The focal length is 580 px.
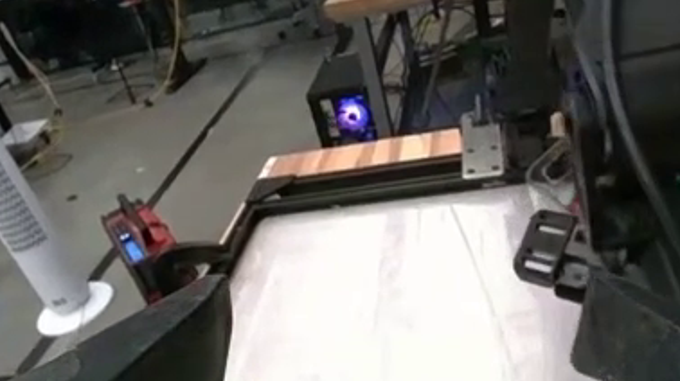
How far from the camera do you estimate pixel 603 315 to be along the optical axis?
0.10 metres

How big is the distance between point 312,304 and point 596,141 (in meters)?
0.41

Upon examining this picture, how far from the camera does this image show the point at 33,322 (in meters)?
2.41

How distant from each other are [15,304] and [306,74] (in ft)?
8.29

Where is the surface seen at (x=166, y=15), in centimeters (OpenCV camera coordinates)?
(-147.0, -148.5, 499.9)

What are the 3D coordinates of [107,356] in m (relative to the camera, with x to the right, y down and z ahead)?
(-0.029, 0.021, 0.072)

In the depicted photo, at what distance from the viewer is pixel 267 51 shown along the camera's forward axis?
5181 millimetres

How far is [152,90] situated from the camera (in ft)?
16.42

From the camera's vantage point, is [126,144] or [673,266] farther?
[126,144]

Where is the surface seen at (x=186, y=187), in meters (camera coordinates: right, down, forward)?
(-0.821, -0.013, 3.141)

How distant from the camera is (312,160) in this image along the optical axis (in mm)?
918

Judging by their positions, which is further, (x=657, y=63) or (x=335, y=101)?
(x=335, y=101)

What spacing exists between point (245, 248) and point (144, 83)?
4.81 meters

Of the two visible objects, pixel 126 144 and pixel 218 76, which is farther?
pixel 218 76

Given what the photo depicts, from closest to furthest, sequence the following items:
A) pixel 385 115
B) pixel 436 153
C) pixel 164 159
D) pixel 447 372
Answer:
pixel 447 372
pixel 436 153
pixel 385 115
pixel 164 159

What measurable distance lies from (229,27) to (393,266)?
5.11 m

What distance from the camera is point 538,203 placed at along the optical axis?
65.6cm

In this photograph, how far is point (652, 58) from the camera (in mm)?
255

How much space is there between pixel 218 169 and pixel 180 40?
2179 mm

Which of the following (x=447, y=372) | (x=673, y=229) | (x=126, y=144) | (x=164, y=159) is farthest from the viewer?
(x=126, y=144)

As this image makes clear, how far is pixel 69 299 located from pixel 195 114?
2.14 meters

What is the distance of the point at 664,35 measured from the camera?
262mm

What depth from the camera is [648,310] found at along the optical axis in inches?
3.37
